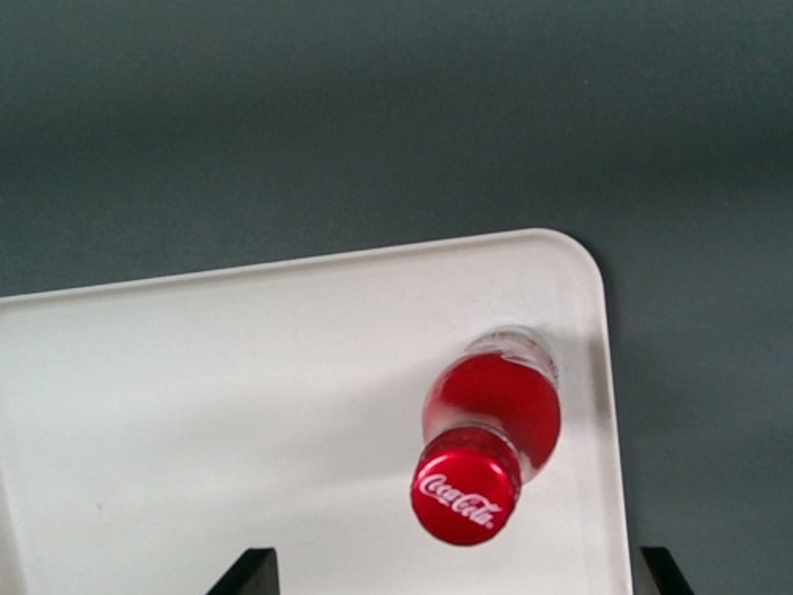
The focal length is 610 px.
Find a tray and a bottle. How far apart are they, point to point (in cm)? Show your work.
Tray: pixel (175, 422), depth ≈ 34.4 cm
Bottle: pixel (469, 496), depth ≈ 17.8 cm
Difference in the image plane ≈ 17.3 cm
Depth difference = 34.4 - 17.8 = 16.6 cm
Straight-line distance = √(difference in the image plane² + depth difference²) = √(17.3² + 16.6²) = 24.0 cm
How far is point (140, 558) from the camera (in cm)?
35.8
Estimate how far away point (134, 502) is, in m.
0.35
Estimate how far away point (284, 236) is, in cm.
32.6
